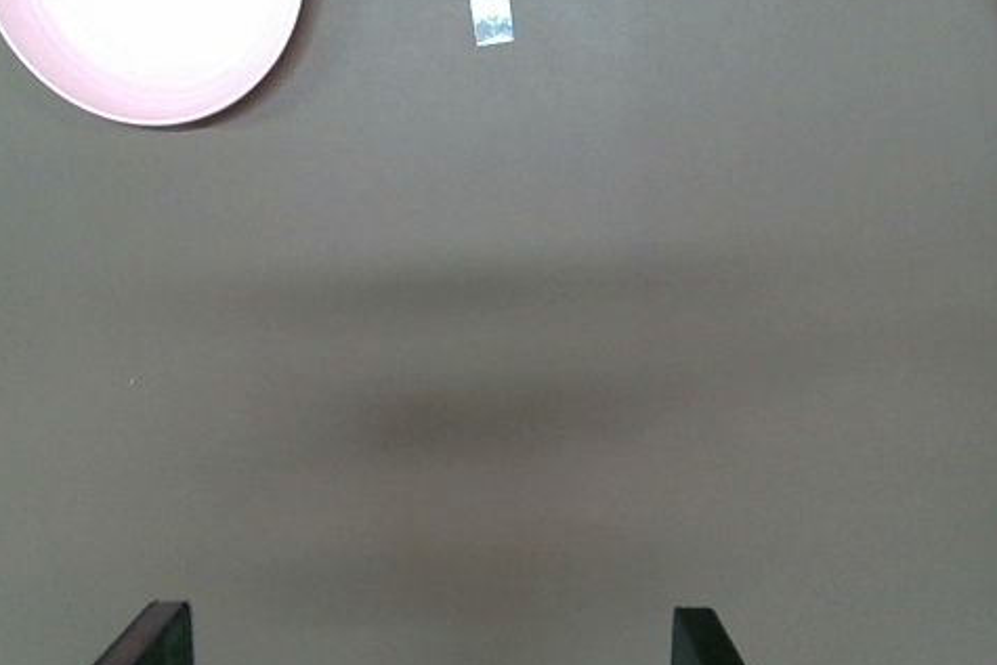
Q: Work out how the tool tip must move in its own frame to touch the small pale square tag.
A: Right 1.4 centimetres, up 21.9 centimetres, forward 36.6 centimetres
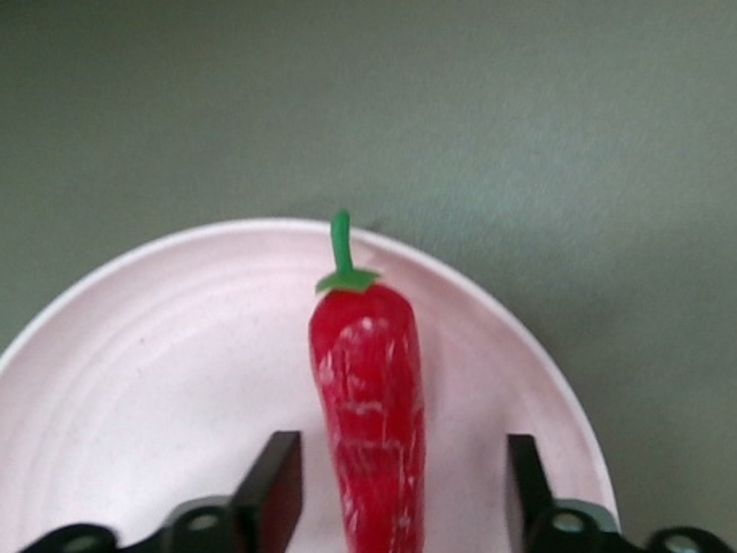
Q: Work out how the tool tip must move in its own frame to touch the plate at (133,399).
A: Left 9.0 centimetres, up 0.3 centimetres, forward 3.8 centimetres
